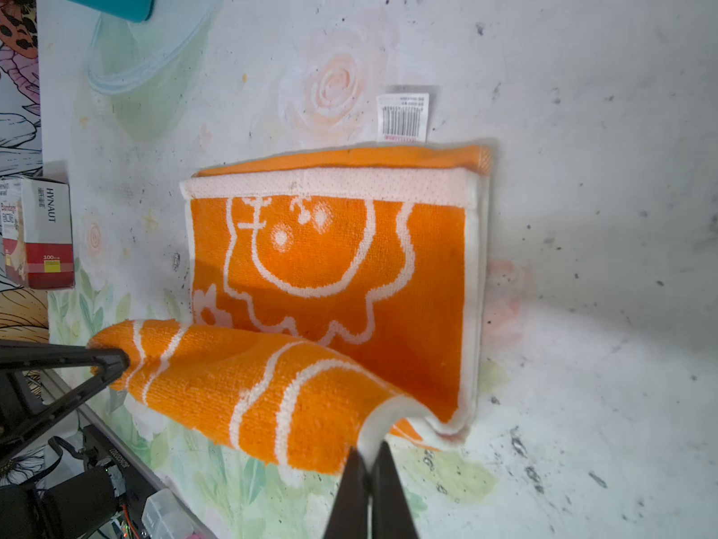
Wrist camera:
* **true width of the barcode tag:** 0.029 metres.
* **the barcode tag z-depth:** 0.168 metres.
